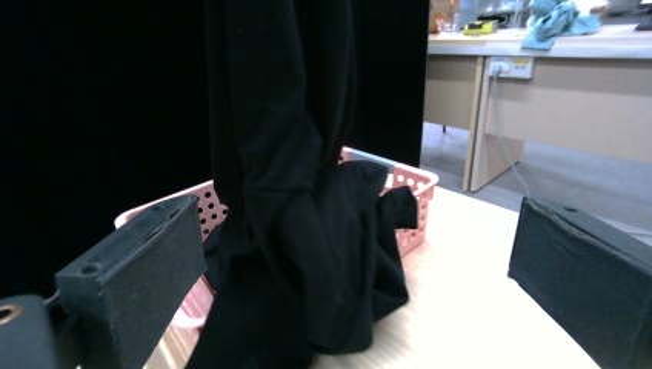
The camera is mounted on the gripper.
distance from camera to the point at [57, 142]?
About 93.0 cm.
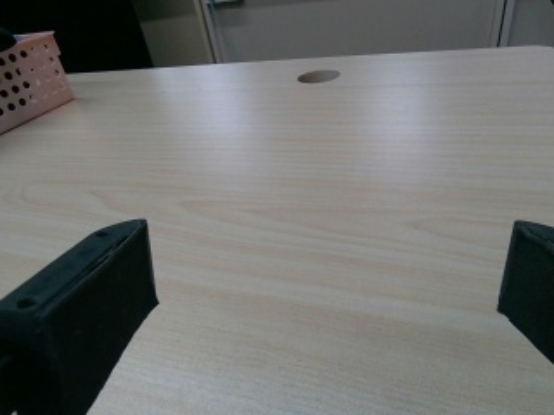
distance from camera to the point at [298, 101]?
About 37.9 cm.
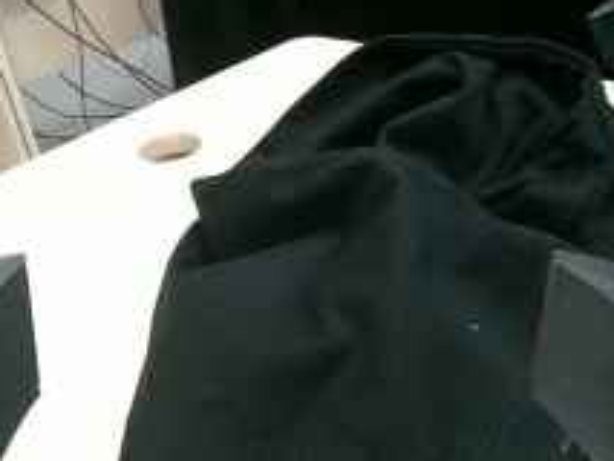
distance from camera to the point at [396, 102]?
About 25.5 cm.
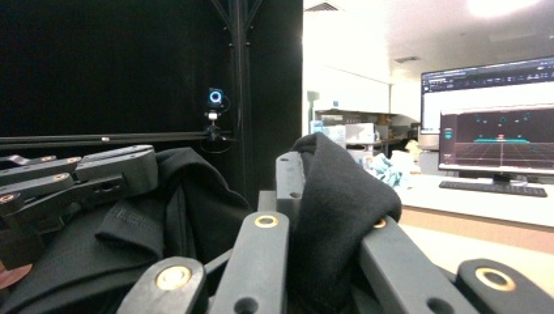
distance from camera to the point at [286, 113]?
About 136.3 cm.
